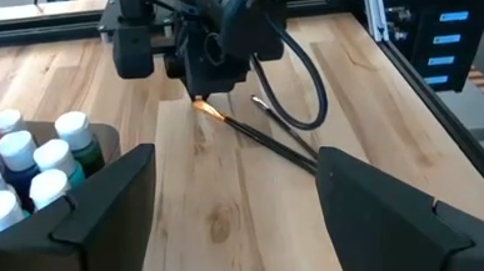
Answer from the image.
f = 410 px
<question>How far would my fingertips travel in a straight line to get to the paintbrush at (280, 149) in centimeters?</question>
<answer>32.7cm</answer>
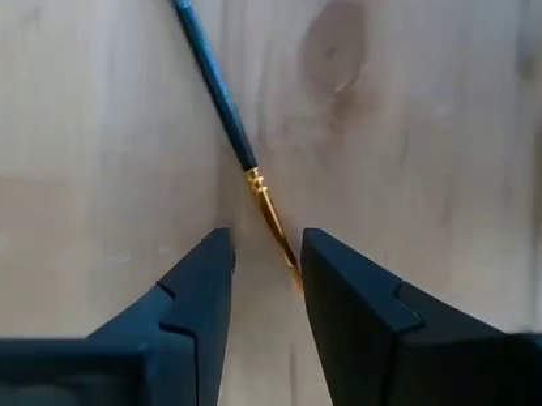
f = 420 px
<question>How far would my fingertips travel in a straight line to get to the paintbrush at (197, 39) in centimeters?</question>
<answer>5.3cm</answer>
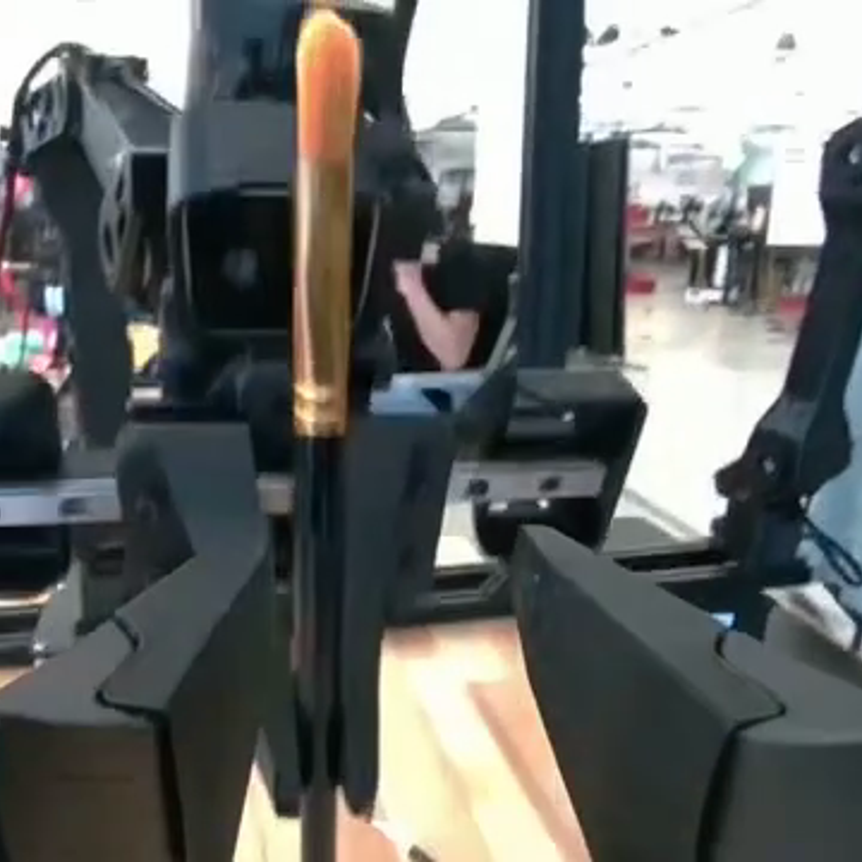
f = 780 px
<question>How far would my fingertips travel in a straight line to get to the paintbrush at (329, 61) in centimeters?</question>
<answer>7.0cm</answer>
